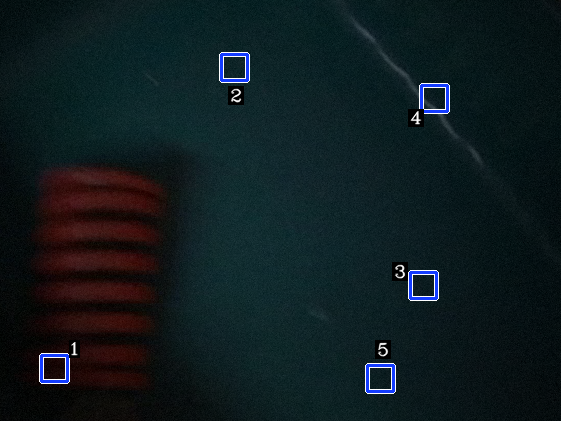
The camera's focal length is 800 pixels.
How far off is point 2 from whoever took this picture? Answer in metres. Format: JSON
{"answer_m": 0.241}
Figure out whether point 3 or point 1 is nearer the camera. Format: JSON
{"answer": "point 1"}
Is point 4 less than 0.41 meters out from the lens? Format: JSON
{"answer": true}
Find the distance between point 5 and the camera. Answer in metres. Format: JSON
{"answer_m": 0.225}
